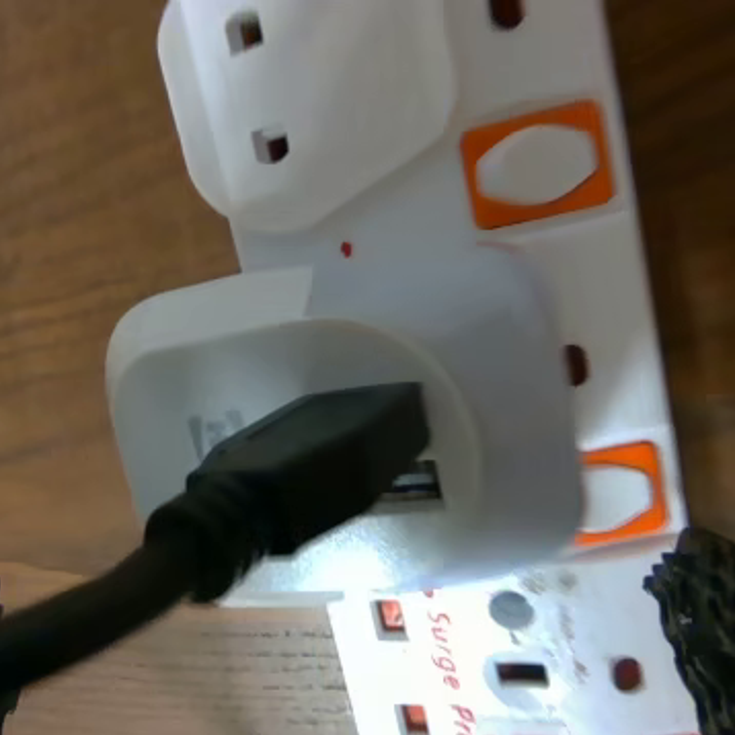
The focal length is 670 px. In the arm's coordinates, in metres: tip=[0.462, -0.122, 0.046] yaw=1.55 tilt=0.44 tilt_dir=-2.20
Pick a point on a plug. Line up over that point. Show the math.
Plug: pixel (308, 83)
Going straight down, the gripper lands at: (306, 608)
Offset right in the picture ≈ -0.009 m
Offset up in the picture ≈ 0.077 m
Picture right, in the arm's axes = (cos(yaw), sin(yaw)) = (cos(1.55), sin(1.55)) = (0.021, 1.000)
Picture up, in the arm's axes = (-sin(yaw), cos(yaw)) = (-1.000, 0.021)
Move = offset right · picture right + offset up · picture up = -0.009 · (0.021, 1.000) + 0.077 · (-1.000, 0.021) = (-0.077, -0.007) m
Target = tip + move = (0.462, -0.122) + (-0.077, -0.007) = (0.385, -0.129) m
Length of the move = √((-0.077)² + (-0.007)²) = 0.077 m
Lined up before moving (within 0.02 m)? 0.077 ≥ 0.02, so no
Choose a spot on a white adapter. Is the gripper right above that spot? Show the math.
White adapter: pixel (251, 339)
Going straight down, the gripper lands at: (306, 608)
Offset right in the picture ≈ -0.005 m
Offset up in the picture ≈ 0.039 m
Picture right, in the arm's axes = (cos(yaw), sin(yaw)) = (cos(1.55), sin(1.55)) = (0.021, 1.000)
Picture up, in the arm's axes = (-sin(yaw), cos(yaw)) = (-1.000, 0.021)
Move = offset right · picture right + offset up · picture up = -0.005 · (0.021, 1.000) + 0.039 · (-1.000, 0.021) = (-0.039, -0.004) m
Target = tip + move = (0.462, -0.122) + (-0.039, -0.004) = (0.423, -0.126) m
Length of the move = √((-0.039)² + (-0.004)²) = 0.039 m
Lined up (within 0.02 m)? 0.039 ≥ 0.02, so no
